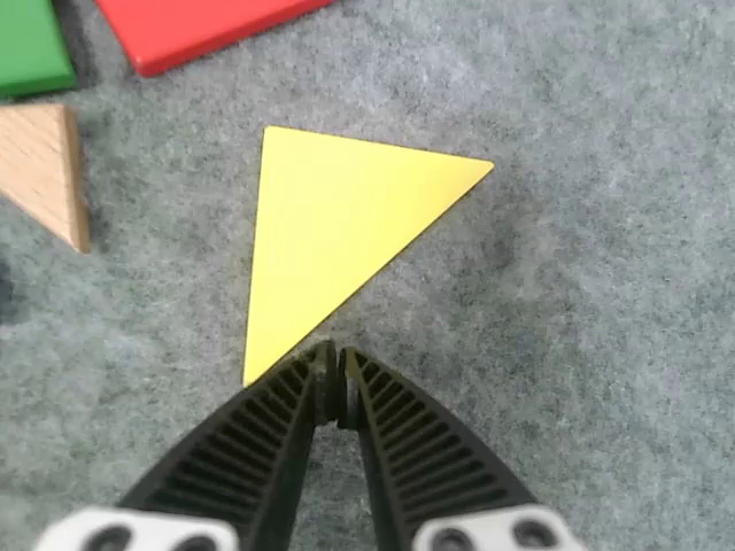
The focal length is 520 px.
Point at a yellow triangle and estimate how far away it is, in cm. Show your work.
Location: (342, 203)
Endpoints: (262, 154), (370, 276)
Size in pixels = sqrt((370 - 262)**2 + (276 - 154)**2) = 163 px
Actual size ~ 4.5 cm
Distance from the camera = focal length * actual size / size in pixels = 520 * 4.5 / 163 = 14.4 cm
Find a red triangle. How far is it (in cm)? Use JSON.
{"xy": [162, 33], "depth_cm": 13.6}
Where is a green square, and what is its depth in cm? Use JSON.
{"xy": [35, 60], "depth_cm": 12.4}
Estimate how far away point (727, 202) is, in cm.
18.3
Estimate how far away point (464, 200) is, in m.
0.158
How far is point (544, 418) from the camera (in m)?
0.156
